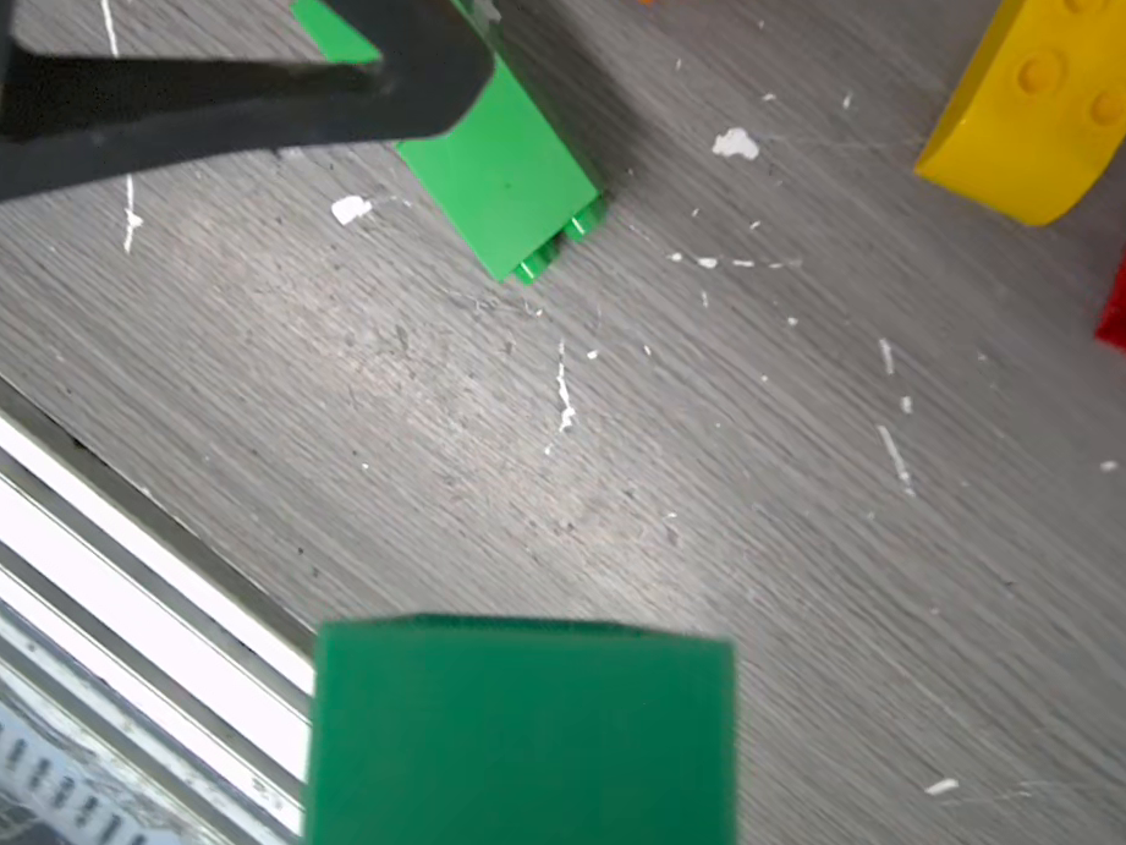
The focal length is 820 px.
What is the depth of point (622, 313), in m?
0.226
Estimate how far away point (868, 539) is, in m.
0.229
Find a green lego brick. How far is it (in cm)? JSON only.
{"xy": [517, 750], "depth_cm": 6.4}
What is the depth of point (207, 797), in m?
0.295
